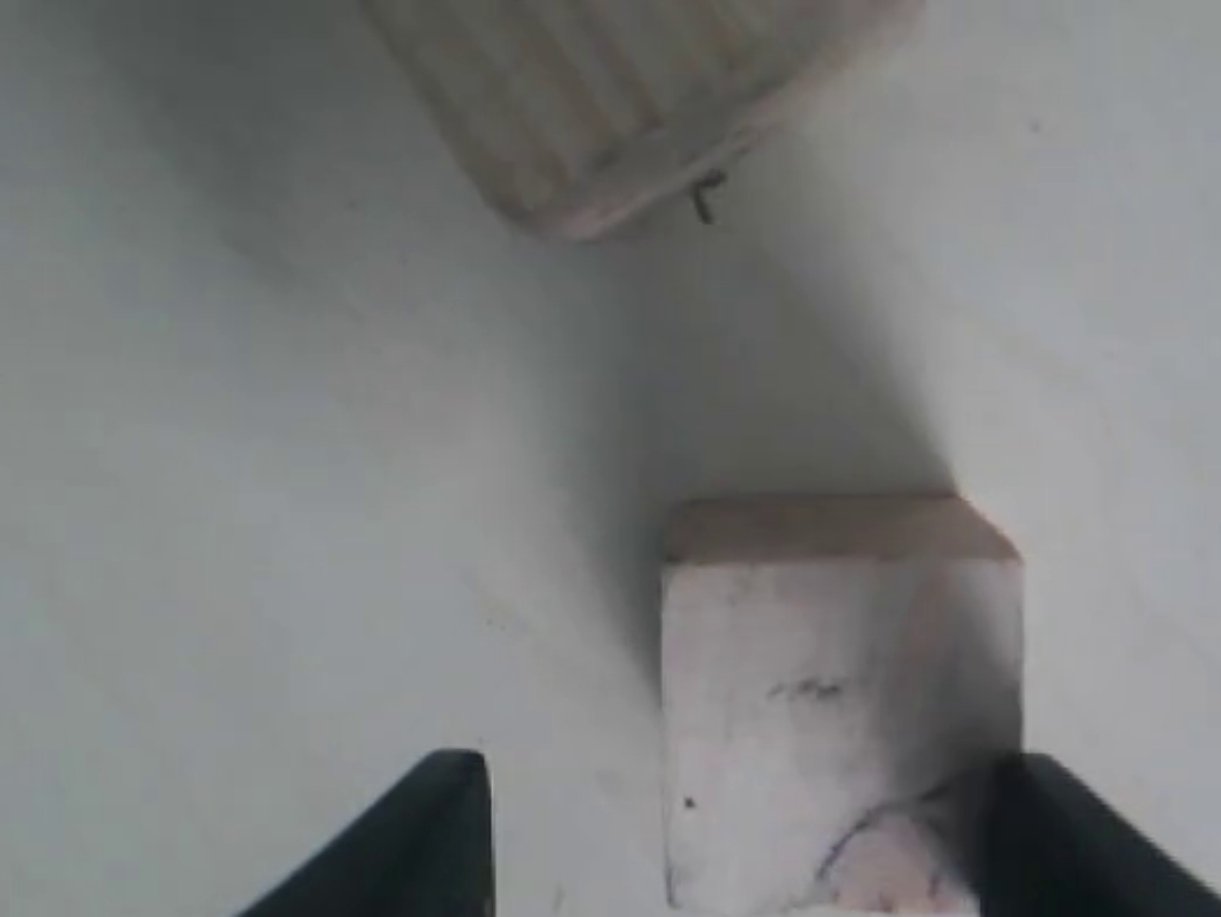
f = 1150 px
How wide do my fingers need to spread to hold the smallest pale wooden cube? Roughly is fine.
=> 37 mm
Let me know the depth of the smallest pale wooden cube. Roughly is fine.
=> 119 mm
